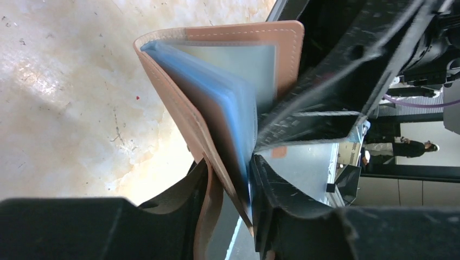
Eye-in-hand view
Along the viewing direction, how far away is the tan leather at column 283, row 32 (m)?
0.116 meters
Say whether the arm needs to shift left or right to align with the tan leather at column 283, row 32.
right
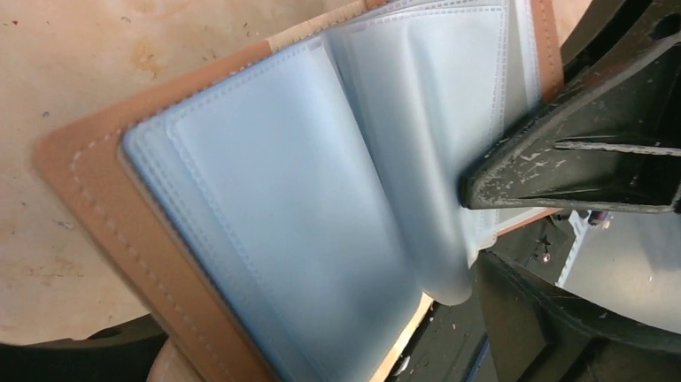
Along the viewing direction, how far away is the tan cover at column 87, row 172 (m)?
0.060 meters
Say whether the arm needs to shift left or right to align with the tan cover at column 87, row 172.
left
